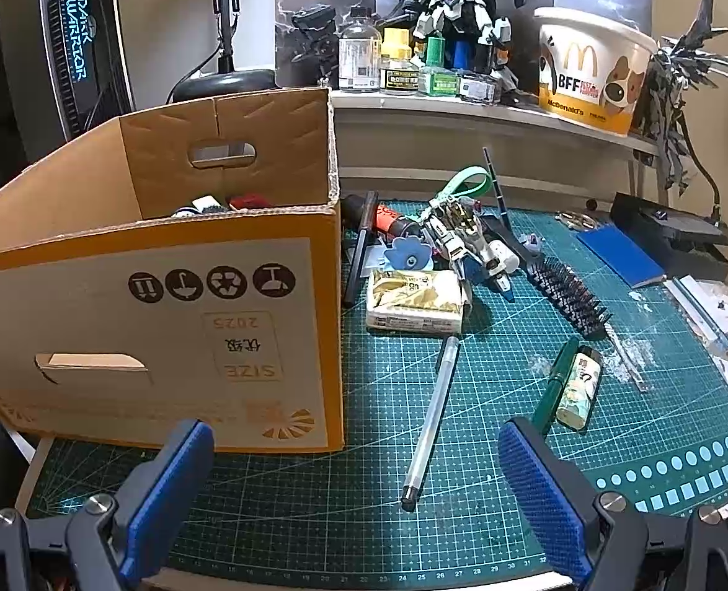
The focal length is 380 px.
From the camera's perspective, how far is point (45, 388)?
0.541 feet

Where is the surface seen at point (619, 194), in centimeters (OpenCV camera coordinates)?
(39.9, -16.4, 49.0)

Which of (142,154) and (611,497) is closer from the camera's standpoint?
(611,497)

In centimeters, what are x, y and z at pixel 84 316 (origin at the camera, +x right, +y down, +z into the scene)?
(-12.2, 0.7, 13.5)

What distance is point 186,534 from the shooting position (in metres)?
0.166

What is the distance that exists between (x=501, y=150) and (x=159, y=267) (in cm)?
53.6

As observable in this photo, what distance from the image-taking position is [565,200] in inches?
20.87

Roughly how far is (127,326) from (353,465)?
14.6 centimetres

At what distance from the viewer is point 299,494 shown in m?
0.193

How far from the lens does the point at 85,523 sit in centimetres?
5.4

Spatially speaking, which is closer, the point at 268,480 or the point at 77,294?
the point at 77,294

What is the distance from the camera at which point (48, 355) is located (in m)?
0.153

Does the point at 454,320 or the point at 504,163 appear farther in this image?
the point at 504,163

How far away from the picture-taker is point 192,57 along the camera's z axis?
19.56 inches

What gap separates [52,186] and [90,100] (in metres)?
0.192

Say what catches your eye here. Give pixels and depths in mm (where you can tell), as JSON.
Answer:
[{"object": "clear pen", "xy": [432, 412]}, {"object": "green cutting mat", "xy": [482, 492], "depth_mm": 194}, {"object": "open cardboard box", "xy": [141, 313], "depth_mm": 137}, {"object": "shelf", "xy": [482, 108], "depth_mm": 403}, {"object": "gold packet", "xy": [413, 303], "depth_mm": 293}]

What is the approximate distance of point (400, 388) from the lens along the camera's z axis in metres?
0.257

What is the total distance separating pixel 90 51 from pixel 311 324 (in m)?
0.508
